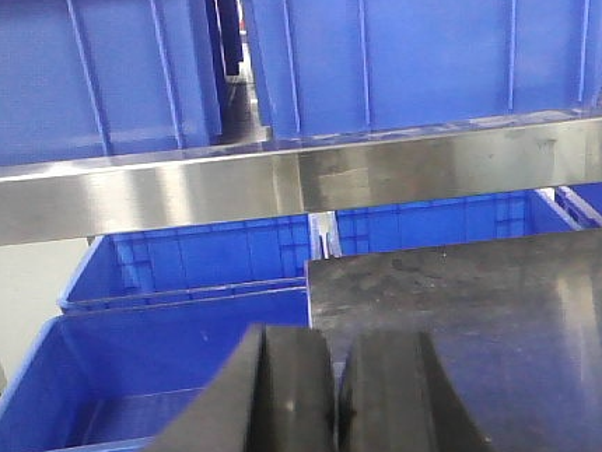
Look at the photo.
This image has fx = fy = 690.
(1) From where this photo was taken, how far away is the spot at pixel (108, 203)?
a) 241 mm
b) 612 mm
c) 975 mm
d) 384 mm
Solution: b
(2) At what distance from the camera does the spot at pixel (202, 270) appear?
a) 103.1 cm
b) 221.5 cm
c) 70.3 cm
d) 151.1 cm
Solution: d
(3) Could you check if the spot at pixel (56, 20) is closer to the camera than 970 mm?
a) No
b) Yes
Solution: b
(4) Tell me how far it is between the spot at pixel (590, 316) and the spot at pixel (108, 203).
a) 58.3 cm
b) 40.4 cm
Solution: b
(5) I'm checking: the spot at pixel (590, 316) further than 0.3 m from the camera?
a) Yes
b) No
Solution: a
